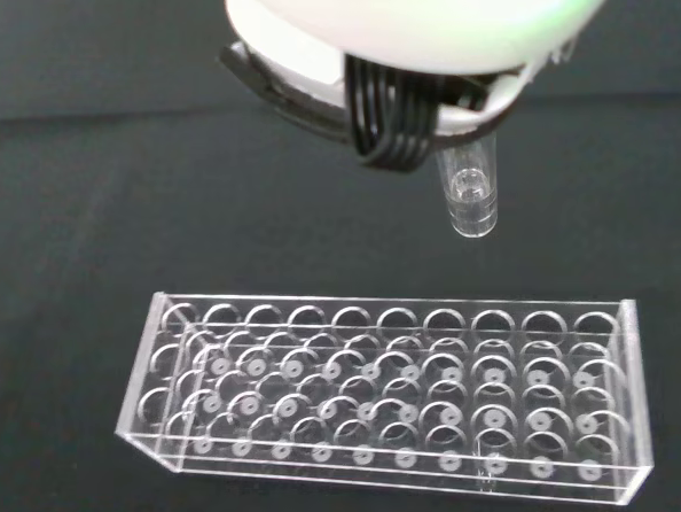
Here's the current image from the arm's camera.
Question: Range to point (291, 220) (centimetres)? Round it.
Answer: About 49 cm

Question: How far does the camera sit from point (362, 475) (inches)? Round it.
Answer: About 15 in

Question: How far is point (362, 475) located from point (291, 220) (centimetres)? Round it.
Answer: About 18 cm

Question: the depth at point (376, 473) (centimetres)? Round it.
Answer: About 39 cm

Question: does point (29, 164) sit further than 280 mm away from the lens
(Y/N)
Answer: Y

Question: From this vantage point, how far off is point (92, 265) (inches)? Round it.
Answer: About 20 in

